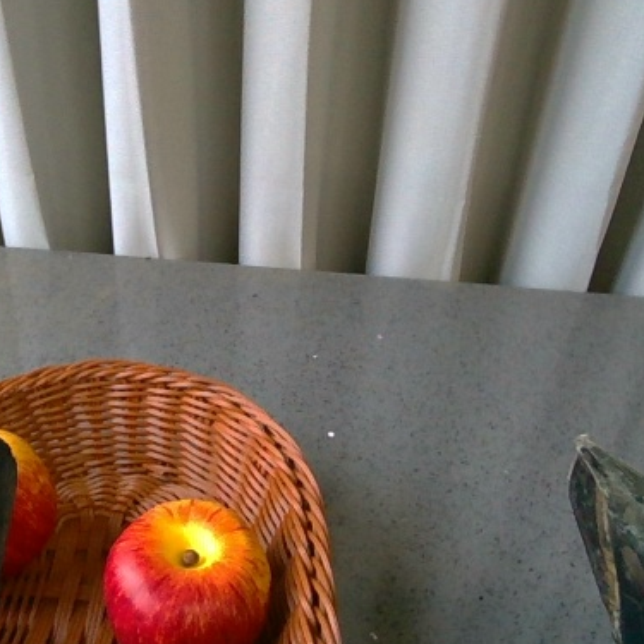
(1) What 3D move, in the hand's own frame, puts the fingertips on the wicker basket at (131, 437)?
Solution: 6.5 cm to the left, 20.3 cm down, 25.0 cm forward
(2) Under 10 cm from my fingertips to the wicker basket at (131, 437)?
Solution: No
